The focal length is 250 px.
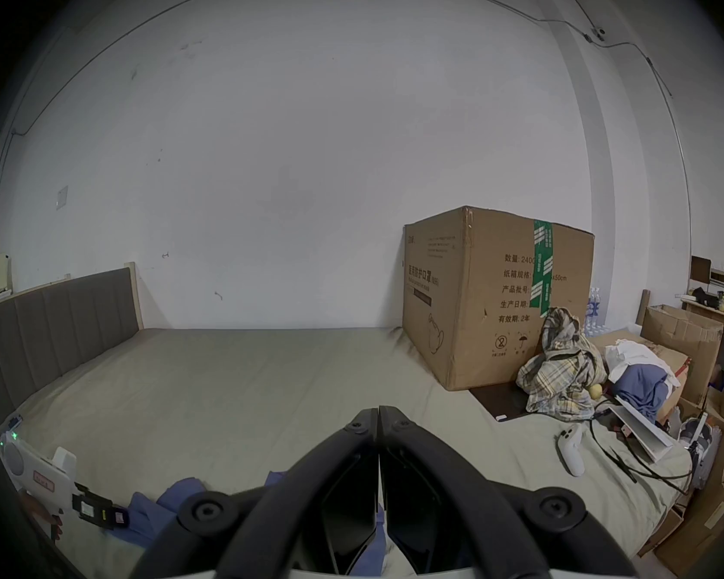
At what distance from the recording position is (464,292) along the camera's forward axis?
577 millimetres

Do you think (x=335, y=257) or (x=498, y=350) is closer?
(x=498, y=350)

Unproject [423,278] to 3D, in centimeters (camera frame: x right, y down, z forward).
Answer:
(22.3, -4.3, 87.7)

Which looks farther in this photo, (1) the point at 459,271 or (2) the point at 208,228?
(2) the point at 208,228

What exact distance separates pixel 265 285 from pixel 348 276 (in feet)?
1.332

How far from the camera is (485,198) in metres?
1.140

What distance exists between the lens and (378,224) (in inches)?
44.63

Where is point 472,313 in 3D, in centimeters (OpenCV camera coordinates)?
(28.2, 5.9, 58.5)

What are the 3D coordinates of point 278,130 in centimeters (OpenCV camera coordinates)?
(-42.3, -78.0, 101.0)

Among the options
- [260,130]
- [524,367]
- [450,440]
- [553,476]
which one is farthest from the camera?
[260,130]

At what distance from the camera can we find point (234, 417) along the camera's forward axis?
1.597 feet

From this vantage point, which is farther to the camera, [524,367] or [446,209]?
[446,209]

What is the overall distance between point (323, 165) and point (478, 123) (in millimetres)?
883

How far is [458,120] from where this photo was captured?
1054 mm

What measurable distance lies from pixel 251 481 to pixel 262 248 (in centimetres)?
99.1

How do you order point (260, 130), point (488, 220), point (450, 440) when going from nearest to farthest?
point (450, 440), point (488, 220), point (260, 130)

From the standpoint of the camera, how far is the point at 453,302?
2.056 ft

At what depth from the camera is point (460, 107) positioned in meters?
1.040

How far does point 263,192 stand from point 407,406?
3.545 ft

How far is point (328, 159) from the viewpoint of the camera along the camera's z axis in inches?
41.71

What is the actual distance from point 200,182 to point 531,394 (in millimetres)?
1603

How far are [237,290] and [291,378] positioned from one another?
2.137ft

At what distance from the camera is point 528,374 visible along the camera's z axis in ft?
1.893
